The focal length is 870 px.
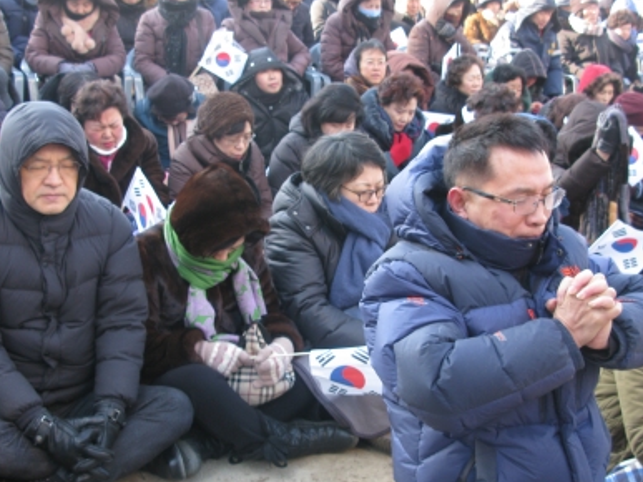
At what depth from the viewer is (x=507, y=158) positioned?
2.24 meters

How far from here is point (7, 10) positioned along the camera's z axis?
8790mm

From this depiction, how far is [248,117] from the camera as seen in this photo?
17.3 ft

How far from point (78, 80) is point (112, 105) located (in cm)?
91

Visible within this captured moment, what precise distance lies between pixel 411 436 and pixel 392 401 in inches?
4.7

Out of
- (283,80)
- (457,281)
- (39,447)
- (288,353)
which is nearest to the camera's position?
(457,281)

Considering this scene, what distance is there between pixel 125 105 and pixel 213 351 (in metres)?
2.12

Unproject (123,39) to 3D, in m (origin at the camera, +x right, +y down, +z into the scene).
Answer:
(-1.93, -1.98, 8.71)

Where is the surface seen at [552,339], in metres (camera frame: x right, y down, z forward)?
(0.55, 0.23, 2.04)

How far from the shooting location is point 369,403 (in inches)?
150

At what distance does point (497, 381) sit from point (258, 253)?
7.06 feet

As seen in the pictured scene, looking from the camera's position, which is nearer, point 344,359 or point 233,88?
point 344,359

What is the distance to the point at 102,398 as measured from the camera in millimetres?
3357

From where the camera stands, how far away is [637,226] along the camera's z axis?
6.08 meters

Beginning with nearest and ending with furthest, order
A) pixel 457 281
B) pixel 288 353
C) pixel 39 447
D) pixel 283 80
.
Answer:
pixel 457 281
pixel 39 447
pixel 288 353
pixel 283 80

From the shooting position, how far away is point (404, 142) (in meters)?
6.32

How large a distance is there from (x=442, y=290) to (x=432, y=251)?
0.37ft

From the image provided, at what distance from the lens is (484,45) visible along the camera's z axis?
10385 millimetres

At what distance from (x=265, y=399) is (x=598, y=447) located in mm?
1834

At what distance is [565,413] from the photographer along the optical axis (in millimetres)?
2191

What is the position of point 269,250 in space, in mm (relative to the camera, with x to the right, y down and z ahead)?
(-249, 45, 4250)

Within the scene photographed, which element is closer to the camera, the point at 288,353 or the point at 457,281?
the point at 457,281
